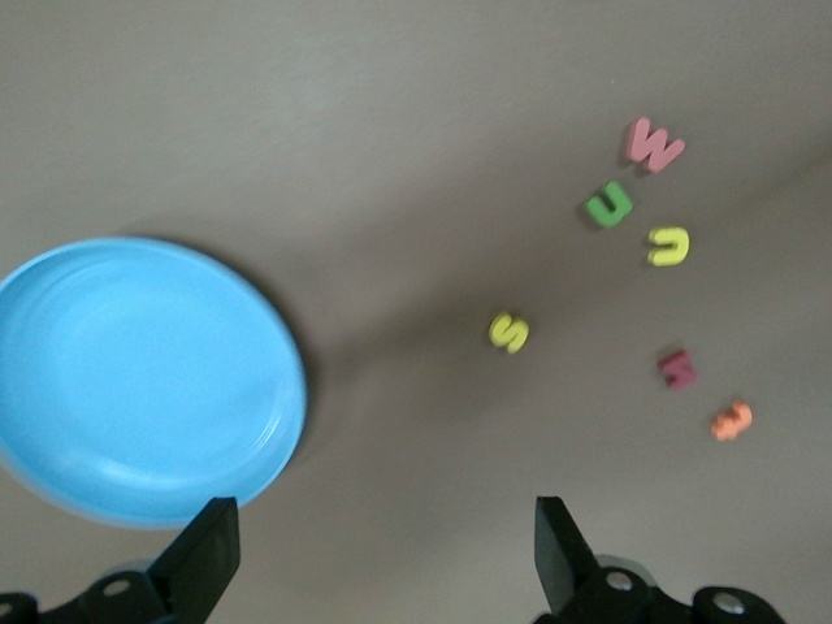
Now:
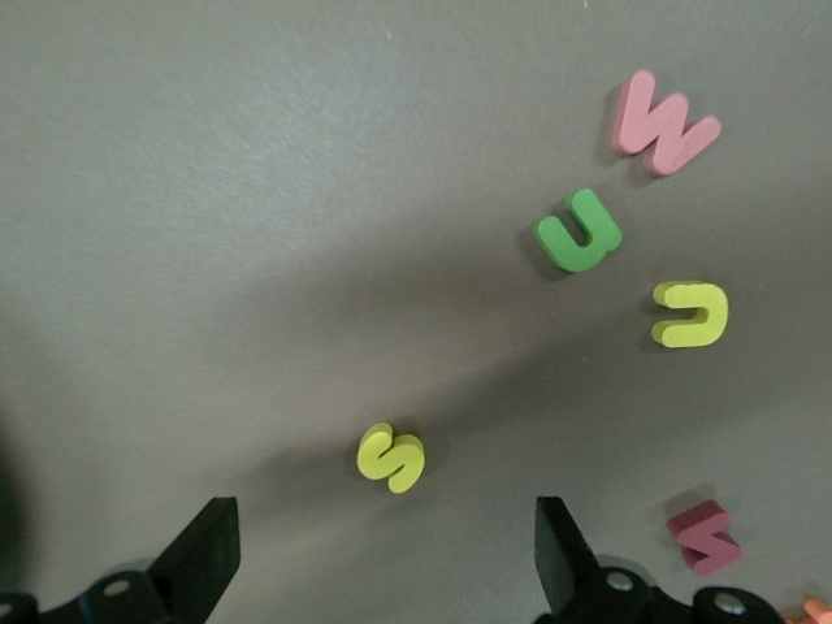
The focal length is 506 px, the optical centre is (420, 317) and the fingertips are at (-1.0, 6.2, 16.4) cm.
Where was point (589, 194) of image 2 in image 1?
[615, 183]
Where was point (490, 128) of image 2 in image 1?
[561, 150]
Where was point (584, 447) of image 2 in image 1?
[611, 323]
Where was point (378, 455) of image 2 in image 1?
[502, 332]
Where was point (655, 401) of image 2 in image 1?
[650, 295]
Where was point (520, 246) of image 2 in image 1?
[577, 214]
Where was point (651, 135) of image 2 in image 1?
[648, 151]
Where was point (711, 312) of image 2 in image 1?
[680, 244]
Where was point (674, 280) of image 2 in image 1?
[660, 227]
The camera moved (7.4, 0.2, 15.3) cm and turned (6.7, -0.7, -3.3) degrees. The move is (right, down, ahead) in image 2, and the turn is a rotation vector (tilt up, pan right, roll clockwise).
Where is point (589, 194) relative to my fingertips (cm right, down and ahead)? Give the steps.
Same point in image 1: (615, 183)
Lens distortion: small
Without the rotation = (615, 183) rotated by (-6.7, 0.7, 3.3) degrees = (623, 255)
Parallax in y = 255 − 194 = 61 px
Pixels from centre = 255 − 317 = -62 px
Depth = (focal length × move down − pixels from centre × move ahead) ÷ parallax = (506 × 0.2 − (-62) × 15.3) ÷ 61 = (101.2 − (-948.6)) ÷ 61 = 1049.8 ÷ 61 = 17.2 cm
Right of the camera = (x − centre x) × depth ÷ focal length = (589 − 420) × 17.2 ÷ 506 = 5.7 cm
Down from the camera = (y − centre y) × depth ÷ focal length = (194 − 317) × 17.2 ÷ 506 = -4.2 cm
Offset = (right, down, depth) − fingertips = (5.7, -4.2, 17.2) − (-1.0, 6.2, 16.4) = (6.7, -10.4, 0.8) cm
If I closed now, would that point be between the fingertips? no
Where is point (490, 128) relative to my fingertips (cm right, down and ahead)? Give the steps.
Same point in image 1: (561, 150)
Lens distortion: small
Without the rotation = (561, 150) rotated by (-6.7, 0.7, 3.3) degrees = (571, 221)
Parallax in y = 221 − 128 = 93 px
Pixels from centre = 221 − 317 = -96 px
Depth = (focal length × move down − pixels from centre × move ahead) ÷ parallax = (506 × 0.2 − (-96) × 15.3) ÷ 93 = (101.2 − (-1468.8)) ÷ 93 = 1570 ÷ 93 = 16.9 cm
Right of the camera = (x − centre x) × depth ÷ focal length = (490 − 420) × 16.9 ÷ 506 = 2.3 cm
Down from the camera = (y − centre y) × depth ÷ focal length = (128 − 317) × 16.9 ÷ 506 = -6.3 cm
Offset = (right, down, depth) − fingertips = (2.3, -6.3, 16.9) − (-1.0, 6.2, 16.4) = (3.3, -12.5, 0.5) cm
If I closed now, would that point be between the fingertips? no
